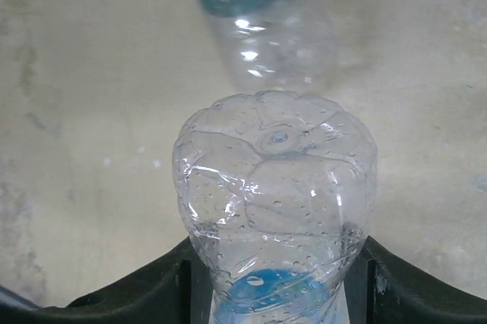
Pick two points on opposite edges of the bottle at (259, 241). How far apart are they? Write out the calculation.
True span ~ 5.5 cm
Opposite edges: (191, 241), (364, 241)
Span in the image = 364 - 191 = 173 px
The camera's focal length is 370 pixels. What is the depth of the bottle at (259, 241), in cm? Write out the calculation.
Distance = focal length * true span / span in the image = 370 * 5.5 / 173 = 11.8 cm
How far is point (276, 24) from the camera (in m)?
0.222
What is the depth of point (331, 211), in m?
0.115
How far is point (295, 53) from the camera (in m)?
0.239
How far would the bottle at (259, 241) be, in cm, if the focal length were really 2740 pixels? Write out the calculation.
Distance = focal length * true span / span in the image = 2740 * 5.5 / 173 = 87.1 cm
